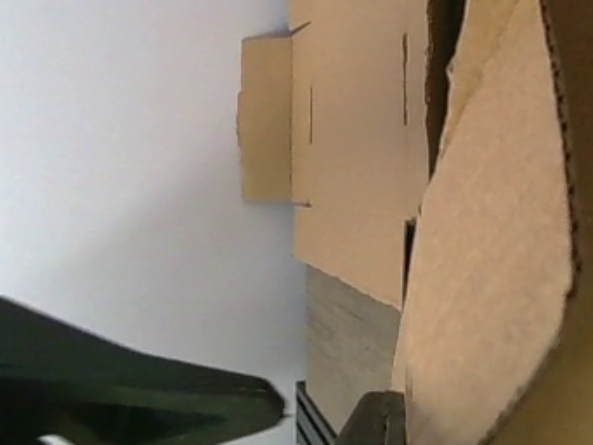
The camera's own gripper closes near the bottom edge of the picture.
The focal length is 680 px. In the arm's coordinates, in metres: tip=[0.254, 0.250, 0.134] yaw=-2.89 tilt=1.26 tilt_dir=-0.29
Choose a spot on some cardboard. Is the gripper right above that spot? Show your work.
Cardboard: at (370, 90)
Where the gripper would land: right of the image
Gap right in the image ≈ -0.382 m
Gap up in the image ≈ 0.134 m
Image right, in the arm's axes = (cos(yaw), sin(yaw)) = (cos(-2.89), sin(-2.89)) = (-0.969, -0.249)
Image up, in the arm's axes = (-sin(yaw), cos(yaw)) = (0.249, -0.969)
Move = gap right * image right + gap up * image up = -0.382 * (-0.969, -0.249) + 0.134 * (0.249, -0.969) = (0.404, -0.035) m
Goal = tip + move = (0.254, 0.250) + (0.404, -0.035) = (0.658, 0.215) m
Length of the move = sqrt(0.404^2 + (-0.035)^2) = 0.406 m
Lined up (within 0.02 m)? 0.406 >= 0.02, so no
